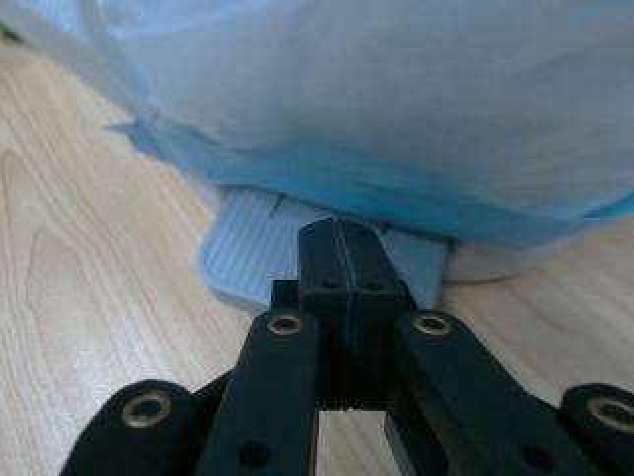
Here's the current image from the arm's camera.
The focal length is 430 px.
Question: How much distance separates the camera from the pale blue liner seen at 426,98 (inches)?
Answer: 2.7

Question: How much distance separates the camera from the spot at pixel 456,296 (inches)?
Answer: 5.6

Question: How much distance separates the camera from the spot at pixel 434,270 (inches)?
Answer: 3.8

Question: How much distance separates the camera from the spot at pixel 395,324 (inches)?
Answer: 3.0

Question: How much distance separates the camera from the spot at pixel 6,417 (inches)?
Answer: 5.1

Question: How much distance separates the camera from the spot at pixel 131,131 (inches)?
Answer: 4.5

